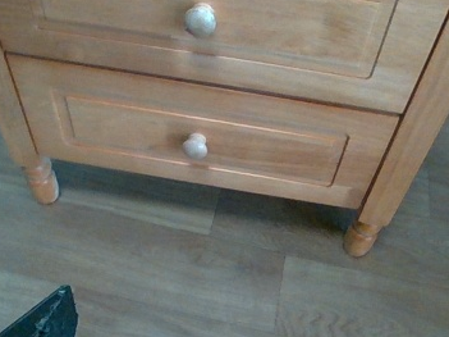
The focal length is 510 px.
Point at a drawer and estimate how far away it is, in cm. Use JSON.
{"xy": [292, 149], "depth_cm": 51.3}
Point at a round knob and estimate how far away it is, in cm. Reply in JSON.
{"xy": [201, 23], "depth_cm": 39.1}
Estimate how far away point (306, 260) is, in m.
0.655
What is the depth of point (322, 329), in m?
0.596
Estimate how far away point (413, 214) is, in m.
0.716
